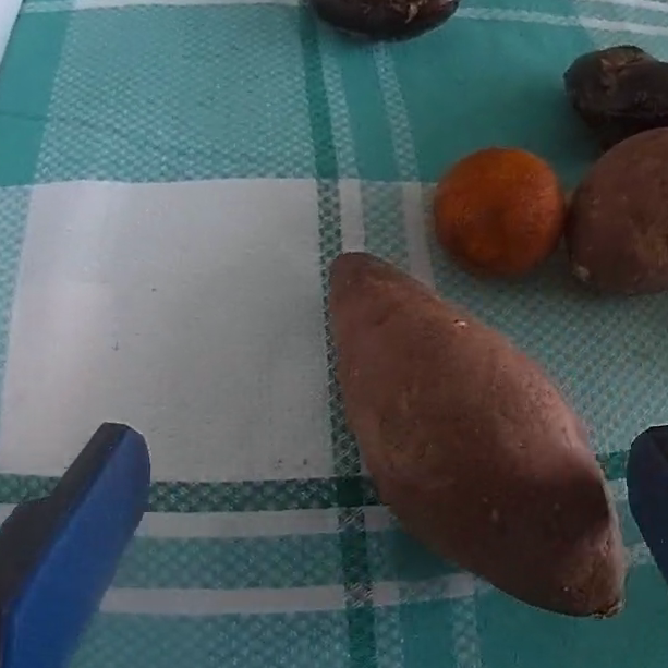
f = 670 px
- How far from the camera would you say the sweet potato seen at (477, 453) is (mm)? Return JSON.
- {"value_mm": 110}
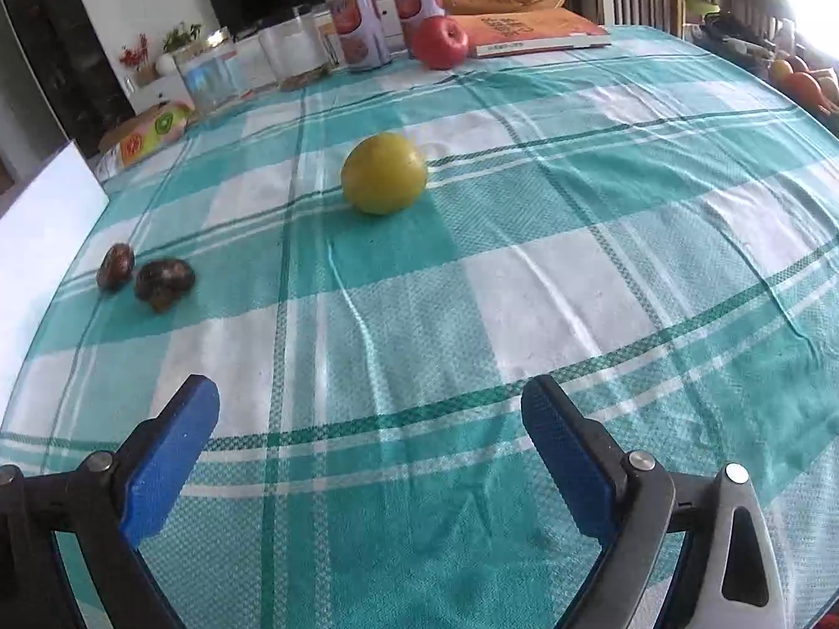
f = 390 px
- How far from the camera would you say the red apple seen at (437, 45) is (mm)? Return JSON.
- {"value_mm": 384}
